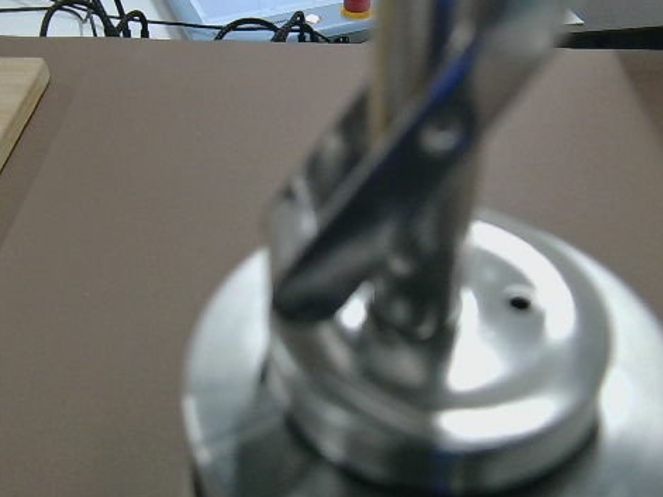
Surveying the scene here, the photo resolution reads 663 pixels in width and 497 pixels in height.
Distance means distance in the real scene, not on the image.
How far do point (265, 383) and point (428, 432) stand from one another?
3.6cm

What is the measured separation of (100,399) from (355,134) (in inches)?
7.97

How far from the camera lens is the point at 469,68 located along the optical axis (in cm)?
9.0

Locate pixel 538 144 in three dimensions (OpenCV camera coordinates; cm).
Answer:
(12.6, -6.4, 39.6)

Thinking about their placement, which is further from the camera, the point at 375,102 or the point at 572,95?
the point at 572,95

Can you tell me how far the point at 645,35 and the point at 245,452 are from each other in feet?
2.003

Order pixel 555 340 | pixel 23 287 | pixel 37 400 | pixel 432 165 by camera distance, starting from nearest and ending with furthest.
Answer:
pixel 432 165 → pixel 555 340 → pixel 37 400 → pixel 23 287

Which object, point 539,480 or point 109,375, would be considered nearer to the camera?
point 539,480

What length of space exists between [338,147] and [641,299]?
0.251 metres

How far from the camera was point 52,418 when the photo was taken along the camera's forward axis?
25.8 centimetres

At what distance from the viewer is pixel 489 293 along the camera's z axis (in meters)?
0.126

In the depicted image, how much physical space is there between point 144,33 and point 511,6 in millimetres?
548

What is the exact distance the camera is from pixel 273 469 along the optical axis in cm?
11.6

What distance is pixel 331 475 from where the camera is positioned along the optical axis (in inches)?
4.48

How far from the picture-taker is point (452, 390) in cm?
11.1

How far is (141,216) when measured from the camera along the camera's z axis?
13.45 inches

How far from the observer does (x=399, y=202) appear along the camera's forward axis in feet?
0.332

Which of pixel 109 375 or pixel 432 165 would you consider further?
pixel 109 375

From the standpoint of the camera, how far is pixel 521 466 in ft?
0.352

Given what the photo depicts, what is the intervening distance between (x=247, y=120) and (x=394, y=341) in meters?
0.310

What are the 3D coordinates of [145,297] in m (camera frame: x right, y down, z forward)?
(-0.086, 0.023, 0.303)

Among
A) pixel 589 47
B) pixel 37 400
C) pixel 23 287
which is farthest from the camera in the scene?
pixel 589 47

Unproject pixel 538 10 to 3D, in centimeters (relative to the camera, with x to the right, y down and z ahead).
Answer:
(2.8, -3.2, 8.8)
